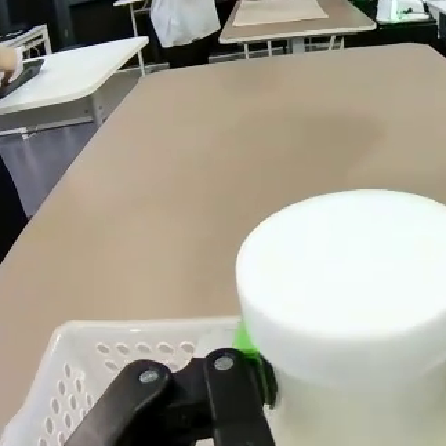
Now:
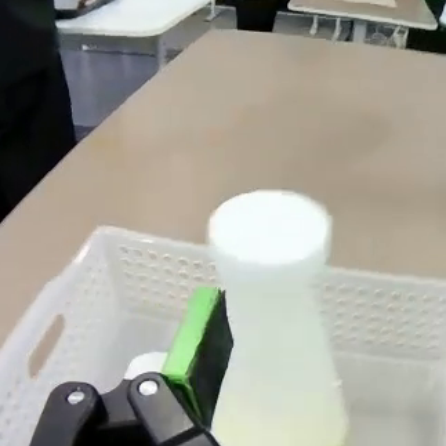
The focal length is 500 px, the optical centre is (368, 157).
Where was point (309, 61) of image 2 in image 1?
[263, 79]
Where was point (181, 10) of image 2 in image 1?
[110, 65]
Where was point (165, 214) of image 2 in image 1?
[146, 285]
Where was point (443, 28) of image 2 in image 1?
[382, 26]
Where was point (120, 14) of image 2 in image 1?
[47, 84]
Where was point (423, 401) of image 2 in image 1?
out of view
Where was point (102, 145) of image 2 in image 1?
[53, 222]
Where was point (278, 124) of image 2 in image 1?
[250, 149]
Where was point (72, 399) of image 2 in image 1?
on the gripper
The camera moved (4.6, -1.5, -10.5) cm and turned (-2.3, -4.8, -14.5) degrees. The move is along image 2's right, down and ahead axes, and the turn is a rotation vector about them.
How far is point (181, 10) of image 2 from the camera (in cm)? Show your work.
Match in image 1: (110, 65)
Lens distortion: too large to triangulate
Depth by eye: about 124.4 cm
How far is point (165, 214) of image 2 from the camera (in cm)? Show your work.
Match in image 1: (146, 285)
Lens distortion: too large to triangulate
Depth by eye: about 47.5 cm
